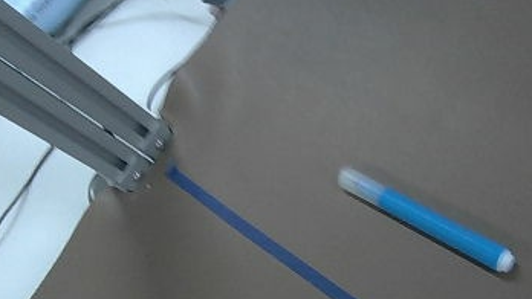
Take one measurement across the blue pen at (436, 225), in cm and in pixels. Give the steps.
Real size ≈ 14.4 cm
Edges: (340, 174), (513, 266)
Apparent size = sqrt((513 - 340)^2 + (266 - 174)^2) = 196 px
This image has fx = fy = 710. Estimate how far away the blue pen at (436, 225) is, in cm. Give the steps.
Distance from the camera = focal length * real size / apparent size = 710 * 14.4 / 196 = 52.2 cm
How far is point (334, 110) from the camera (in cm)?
56.9
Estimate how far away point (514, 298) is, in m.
0.462
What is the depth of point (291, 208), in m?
0.553
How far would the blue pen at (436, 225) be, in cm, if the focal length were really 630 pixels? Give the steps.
Distance from the camera = focal length * real size / apparent size = 630 * 14.4 / 196 = 46.3 cm
